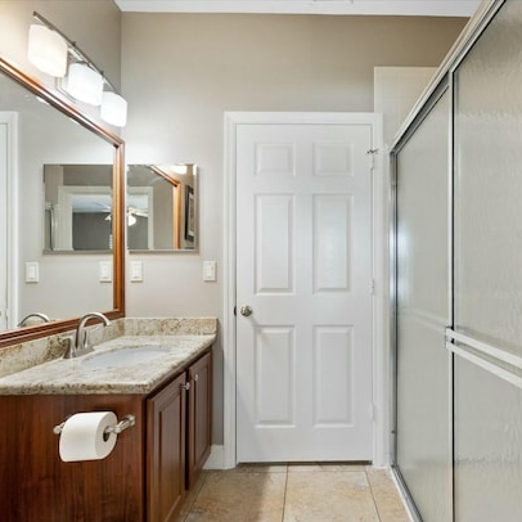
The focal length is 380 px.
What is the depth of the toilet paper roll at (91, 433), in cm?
112.3
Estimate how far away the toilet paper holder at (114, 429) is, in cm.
122.0
